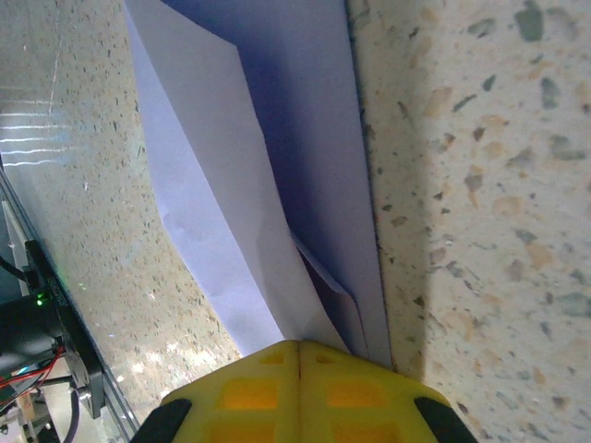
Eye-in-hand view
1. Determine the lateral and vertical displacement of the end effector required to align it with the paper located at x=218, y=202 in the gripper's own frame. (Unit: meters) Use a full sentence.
The sideways and vertical offset from the gripper's axis to the paper located at x=218, y=202 is 0.024 m to the left and 0.032 m up.
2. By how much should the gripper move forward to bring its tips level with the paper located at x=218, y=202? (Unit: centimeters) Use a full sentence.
Along where the gripper points, the separation between its tips and the paper located at x=218, y=202 is 2.9 cm.
